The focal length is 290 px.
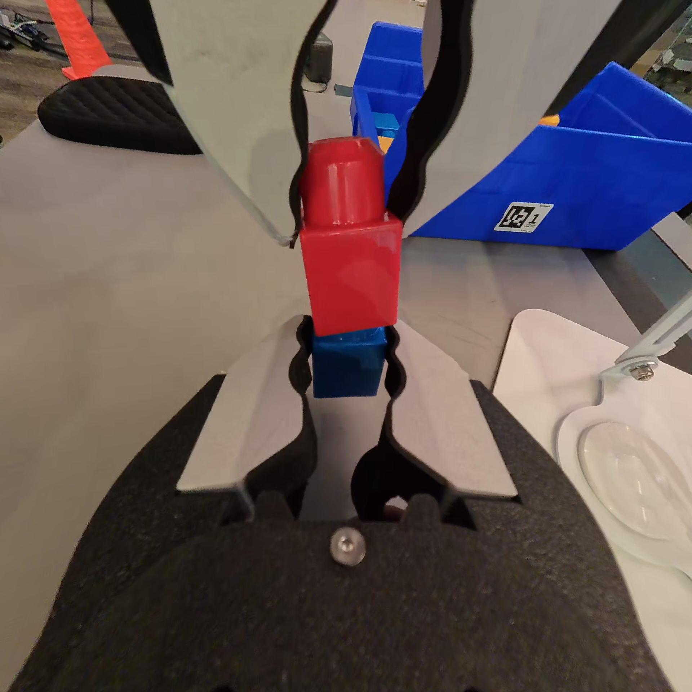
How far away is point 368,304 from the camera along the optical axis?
0.331 ft

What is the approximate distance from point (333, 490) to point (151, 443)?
10.9cm

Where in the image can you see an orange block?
[548, 120]

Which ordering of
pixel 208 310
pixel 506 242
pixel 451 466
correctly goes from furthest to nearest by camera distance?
pixel 506 242 > pixel 208 310 > pixel 451 466

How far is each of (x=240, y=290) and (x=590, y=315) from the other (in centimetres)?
29.6

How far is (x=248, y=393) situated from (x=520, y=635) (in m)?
0.07

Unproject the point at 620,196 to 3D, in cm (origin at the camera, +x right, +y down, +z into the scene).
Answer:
(23.5, -12.7, 24.8)

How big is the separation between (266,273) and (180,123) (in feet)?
0.72

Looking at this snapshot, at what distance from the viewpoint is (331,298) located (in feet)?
0.32

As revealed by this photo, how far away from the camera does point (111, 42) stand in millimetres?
2320

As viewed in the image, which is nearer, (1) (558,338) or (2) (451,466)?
(2) (451,466)

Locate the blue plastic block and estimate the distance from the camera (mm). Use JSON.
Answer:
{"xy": [346, 368], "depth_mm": 124}

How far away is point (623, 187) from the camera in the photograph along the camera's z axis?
0.789 feet

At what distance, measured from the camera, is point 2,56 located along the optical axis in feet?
6.47

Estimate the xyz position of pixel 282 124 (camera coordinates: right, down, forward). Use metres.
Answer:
(-0.013, -0.046, 0.060)

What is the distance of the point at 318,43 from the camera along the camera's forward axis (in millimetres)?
540

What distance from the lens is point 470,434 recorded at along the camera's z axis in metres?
0.07

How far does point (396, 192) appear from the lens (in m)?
0.09

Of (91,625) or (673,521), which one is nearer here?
(91,625)
